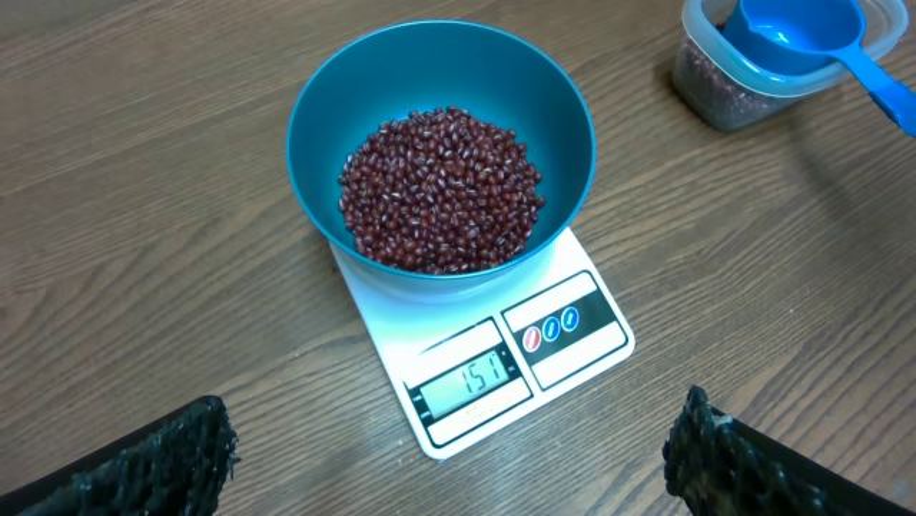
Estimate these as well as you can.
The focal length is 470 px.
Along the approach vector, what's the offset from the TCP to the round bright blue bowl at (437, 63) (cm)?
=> Roughly 25.6 cm.
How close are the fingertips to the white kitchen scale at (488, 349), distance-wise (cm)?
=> Roughly 19.9 cm.
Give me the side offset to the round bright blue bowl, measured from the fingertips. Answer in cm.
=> Left 1.5 cm.
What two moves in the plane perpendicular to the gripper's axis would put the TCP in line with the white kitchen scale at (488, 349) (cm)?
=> Right 1.8 cm, down 10.7 cm.
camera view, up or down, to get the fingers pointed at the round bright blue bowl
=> Up.
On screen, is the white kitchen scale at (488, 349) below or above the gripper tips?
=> Above.
